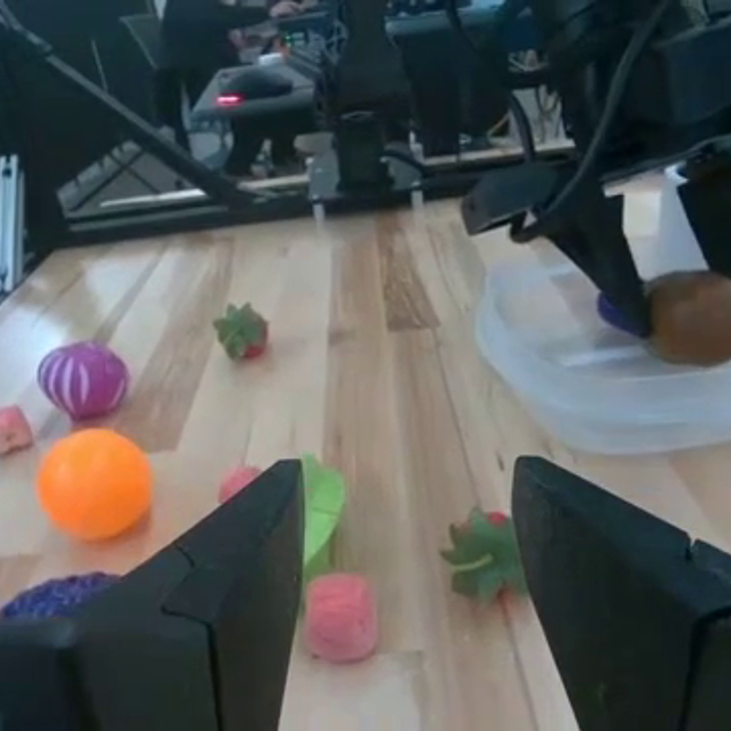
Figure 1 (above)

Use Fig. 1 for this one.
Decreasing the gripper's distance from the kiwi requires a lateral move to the right.
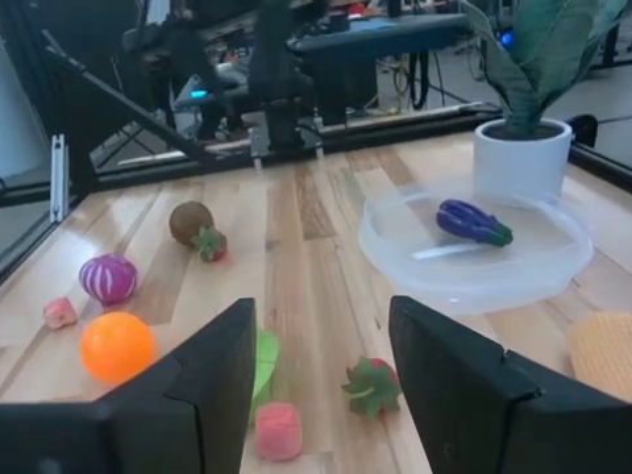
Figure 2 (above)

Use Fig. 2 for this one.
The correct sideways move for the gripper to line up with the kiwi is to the left.
